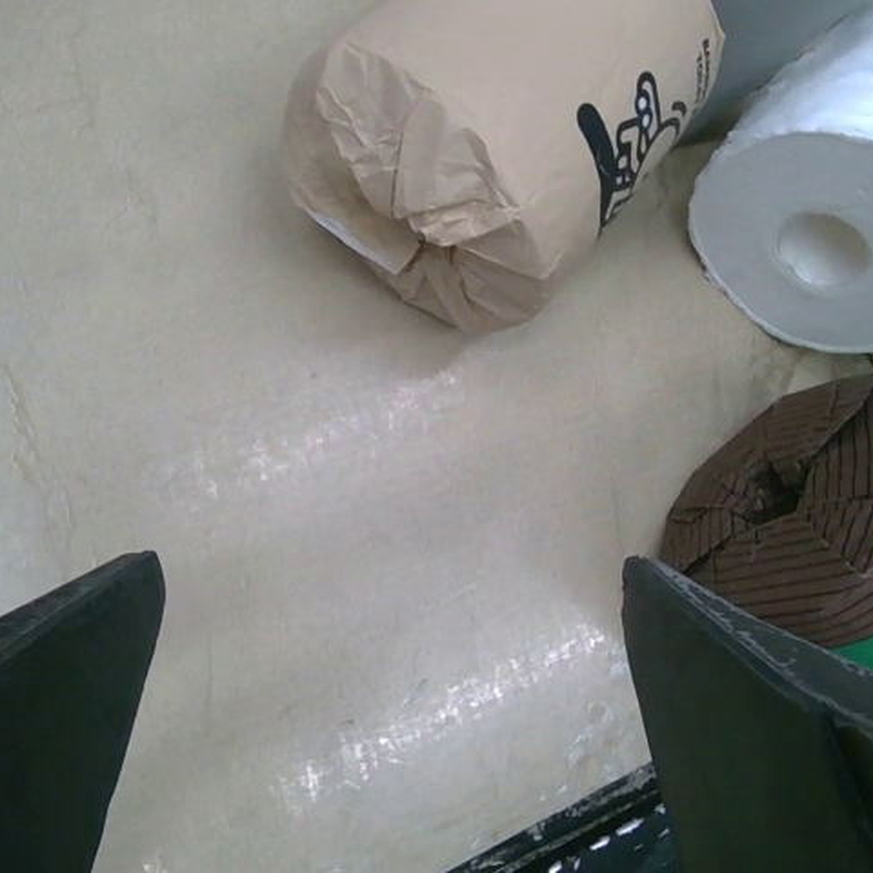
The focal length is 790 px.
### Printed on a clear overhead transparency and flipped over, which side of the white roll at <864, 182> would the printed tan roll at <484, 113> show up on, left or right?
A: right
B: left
A

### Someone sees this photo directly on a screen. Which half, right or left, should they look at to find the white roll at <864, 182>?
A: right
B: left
A

